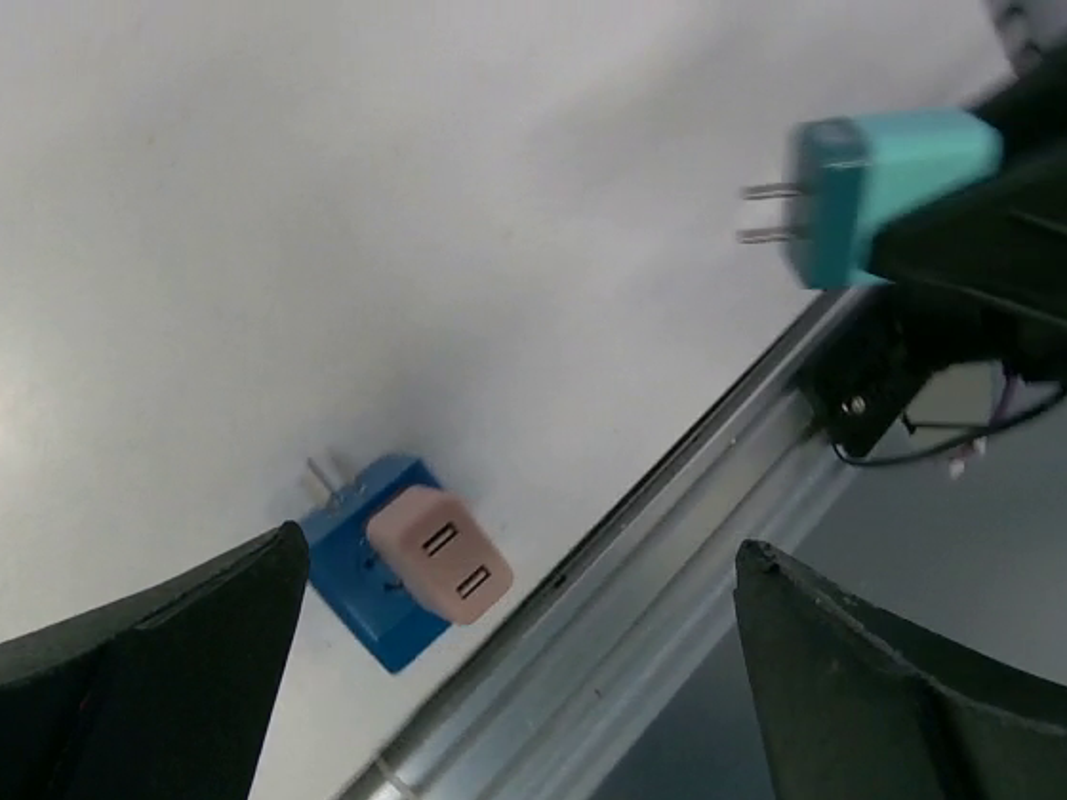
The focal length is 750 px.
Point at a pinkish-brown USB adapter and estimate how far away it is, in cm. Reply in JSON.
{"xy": [427, 534], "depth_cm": 23.0}
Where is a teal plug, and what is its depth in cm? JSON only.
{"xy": [867, 170], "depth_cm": 18.4}
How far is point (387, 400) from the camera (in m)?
0.329
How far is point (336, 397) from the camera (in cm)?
31.9
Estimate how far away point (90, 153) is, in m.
0.277
